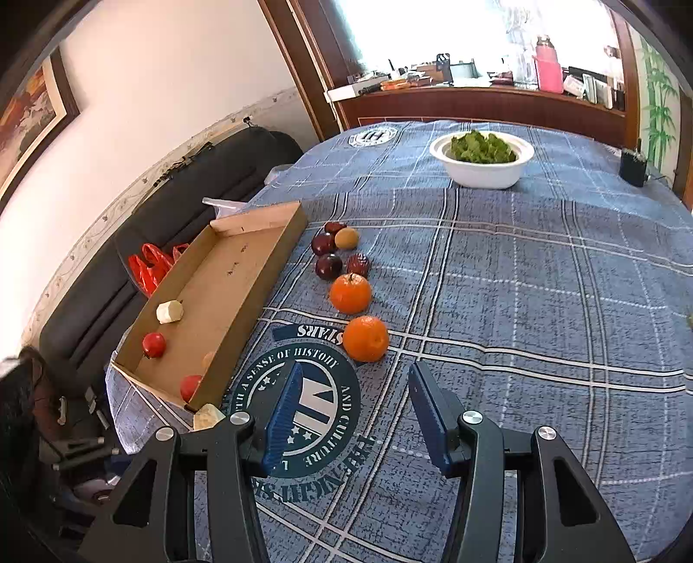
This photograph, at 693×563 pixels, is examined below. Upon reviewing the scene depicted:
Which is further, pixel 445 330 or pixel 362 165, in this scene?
pixel 362 165

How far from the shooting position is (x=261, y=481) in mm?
153

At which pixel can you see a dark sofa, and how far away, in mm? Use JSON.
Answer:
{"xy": [130, 242], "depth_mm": 862}

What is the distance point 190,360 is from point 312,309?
0.511ft

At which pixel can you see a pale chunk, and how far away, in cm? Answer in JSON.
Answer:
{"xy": [170, 312], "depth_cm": 29.1}

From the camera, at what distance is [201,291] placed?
33.8 cm

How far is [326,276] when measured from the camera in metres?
0.270

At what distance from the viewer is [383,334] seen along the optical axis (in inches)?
7.51

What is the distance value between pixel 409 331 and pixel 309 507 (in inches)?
6.01

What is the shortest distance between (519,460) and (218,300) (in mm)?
338

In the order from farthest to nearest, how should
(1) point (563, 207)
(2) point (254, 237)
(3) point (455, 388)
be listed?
(2) point (254, 237), (1) point (563, 207), (3) point (455, 388)

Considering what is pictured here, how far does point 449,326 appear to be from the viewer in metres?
0.198

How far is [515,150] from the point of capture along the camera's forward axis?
0.932 feet

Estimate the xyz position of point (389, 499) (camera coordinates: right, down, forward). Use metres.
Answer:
(0.022, 0.123, 0.128)

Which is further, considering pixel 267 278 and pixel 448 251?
pixel 267 278

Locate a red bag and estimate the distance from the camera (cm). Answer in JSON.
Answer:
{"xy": [150, 268], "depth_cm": 84.3}

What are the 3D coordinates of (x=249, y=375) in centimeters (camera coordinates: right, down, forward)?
(-9.5, 7.1, 22.4)

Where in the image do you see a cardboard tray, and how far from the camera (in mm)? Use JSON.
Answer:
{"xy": [243, 277], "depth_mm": 327}

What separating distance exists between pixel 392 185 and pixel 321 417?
33.5 centimetres

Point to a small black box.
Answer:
(633, 166)

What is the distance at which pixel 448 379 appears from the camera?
171mm

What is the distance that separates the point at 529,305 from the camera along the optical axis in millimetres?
184
